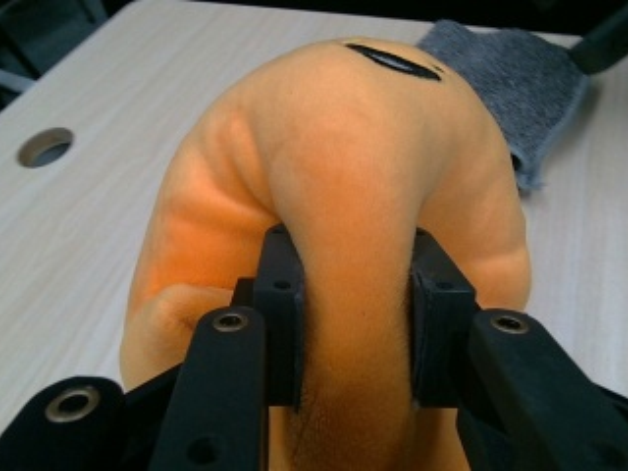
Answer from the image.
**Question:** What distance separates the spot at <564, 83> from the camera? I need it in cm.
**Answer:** 29.6

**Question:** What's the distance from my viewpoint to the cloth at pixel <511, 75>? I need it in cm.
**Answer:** 30.5

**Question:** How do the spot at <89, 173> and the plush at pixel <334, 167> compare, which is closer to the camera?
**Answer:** plush at pixel <334, 167>

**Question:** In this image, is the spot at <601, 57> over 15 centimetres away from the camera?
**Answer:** Yep

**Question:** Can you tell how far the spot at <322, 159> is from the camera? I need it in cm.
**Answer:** 8.2

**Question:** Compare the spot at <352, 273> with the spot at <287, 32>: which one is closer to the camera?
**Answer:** spot at <352, 273>

